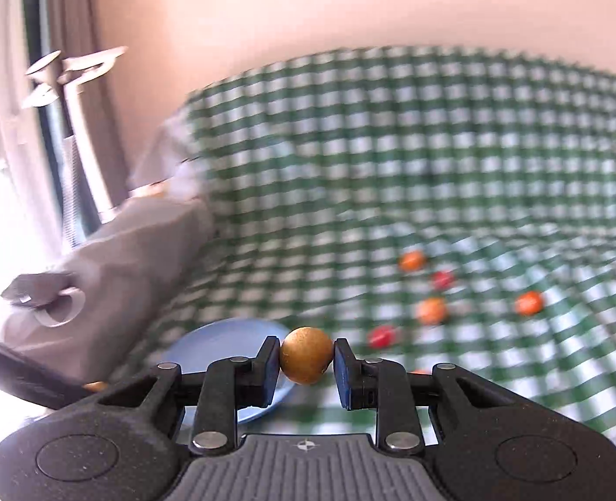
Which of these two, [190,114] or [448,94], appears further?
[190,114]

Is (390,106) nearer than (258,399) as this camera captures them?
No

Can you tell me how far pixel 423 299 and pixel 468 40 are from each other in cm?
72.0

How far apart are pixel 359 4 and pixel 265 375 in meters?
0.961

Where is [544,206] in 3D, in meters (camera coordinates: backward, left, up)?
(-0.631, -0.569, 0.114)

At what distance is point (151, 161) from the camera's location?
2.693 ft

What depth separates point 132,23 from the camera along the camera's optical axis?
82.4 cm

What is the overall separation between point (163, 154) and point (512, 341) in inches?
35.98

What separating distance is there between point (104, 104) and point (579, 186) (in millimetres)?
1485

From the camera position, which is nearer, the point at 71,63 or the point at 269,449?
the point at 269,449

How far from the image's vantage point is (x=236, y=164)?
0.780m

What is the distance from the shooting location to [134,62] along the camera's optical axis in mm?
898

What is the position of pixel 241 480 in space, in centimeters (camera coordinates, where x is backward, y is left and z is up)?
(-4.4, 1.1, -3.8)

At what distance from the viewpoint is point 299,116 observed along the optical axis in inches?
28.60

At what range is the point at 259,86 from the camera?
0.733 m

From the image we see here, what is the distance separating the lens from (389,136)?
694mm

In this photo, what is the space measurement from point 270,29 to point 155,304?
80.4 cm

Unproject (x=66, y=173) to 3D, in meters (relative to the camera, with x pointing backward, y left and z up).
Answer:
(-0.798, 0.757, 0.253)

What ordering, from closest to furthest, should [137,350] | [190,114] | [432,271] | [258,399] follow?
1. [258,399]
2. [137,350]
3. [432,271]
4. [190,114]

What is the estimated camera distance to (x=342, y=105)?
699mm

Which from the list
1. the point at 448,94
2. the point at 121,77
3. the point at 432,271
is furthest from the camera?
the point at 121,77

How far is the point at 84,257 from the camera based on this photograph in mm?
454

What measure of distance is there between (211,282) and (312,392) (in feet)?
1.166
